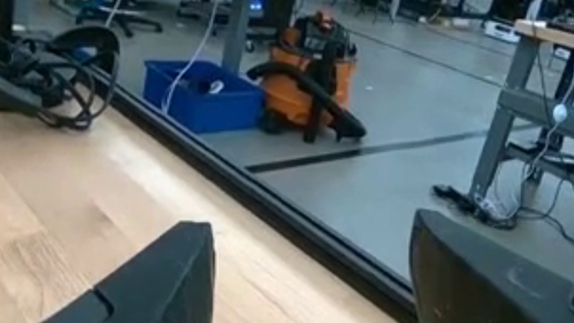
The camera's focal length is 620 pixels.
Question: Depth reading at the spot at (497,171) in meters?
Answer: 2.65 m

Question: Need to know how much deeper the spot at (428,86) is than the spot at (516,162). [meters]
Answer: 1.51 m

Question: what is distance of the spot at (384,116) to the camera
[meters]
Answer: 3.55 m

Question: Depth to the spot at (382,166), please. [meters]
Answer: 2.87 m

